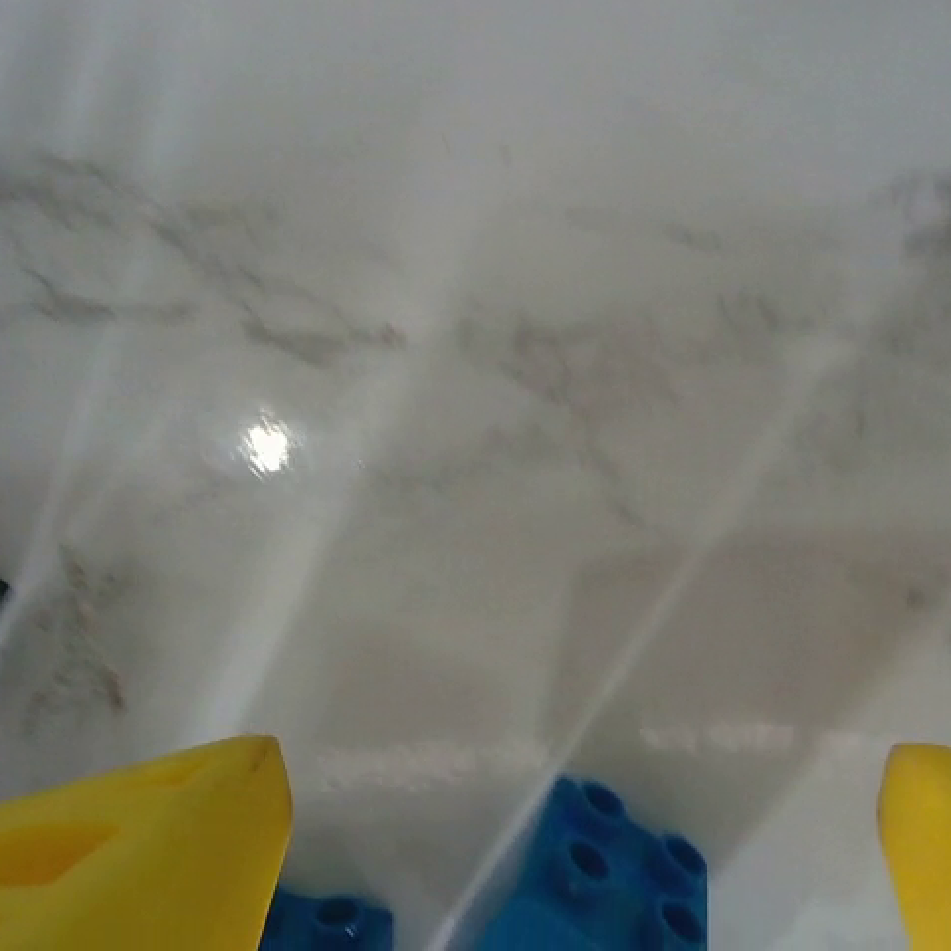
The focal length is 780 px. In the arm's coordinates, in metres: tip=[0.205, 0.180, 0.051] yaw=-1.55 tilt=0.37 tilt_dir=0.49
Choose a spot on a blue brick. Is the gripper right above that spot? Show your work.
Blue brick: pixel (611, 872)
Where the gripper would land: (628, 669)
Error right in the image ≈ 0.001 m
Error up in the image ≈ -0.023 m
Image right, in the arm's axes = (cos(yaw), sin(yaw)) = (cos(-1.55), sin(-1.55)) = (0.021, -1.000)
Image up, in the arm's axes = (-sin(yaw), cos(yaw)) = (1.000, 0.021)
Move = error right · image right + error up · image up = 0.001 · (0.021, -1.000) + (-0.023) · (1.000, 0.021) = (-0.023, -0.001) m
Target = tip + move = (0.205, 0.180) + (-0.023, -0.001) = (0.182, 0.179) m
Length of the move = √((-0.023)² + (-0.001)²) = 0.023 m
Lined up (within 0.02 m)? 0.023 ≥ 0.02, so no
